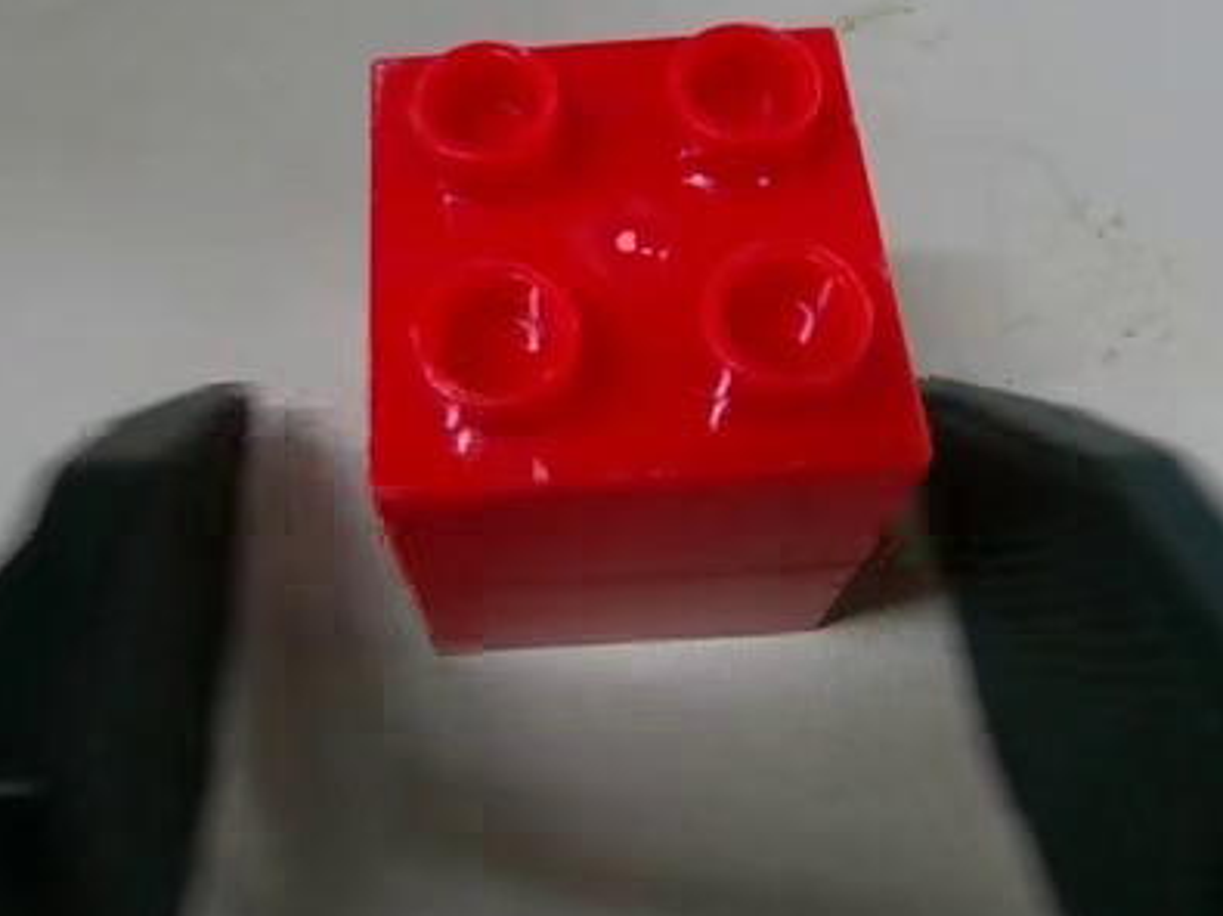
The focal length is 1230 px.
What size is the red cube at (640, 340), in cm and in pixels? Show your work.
Real size ≈ 4.5 cm
Edge pixels: (619, 43), (662, 636)
Size in pixels = √((662 - 619)² + (636 - 43)²) = 595 px
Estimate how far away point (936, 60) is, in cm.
12.3
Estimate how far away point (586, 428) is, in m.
0.08
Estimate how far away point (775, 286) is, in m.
0.08
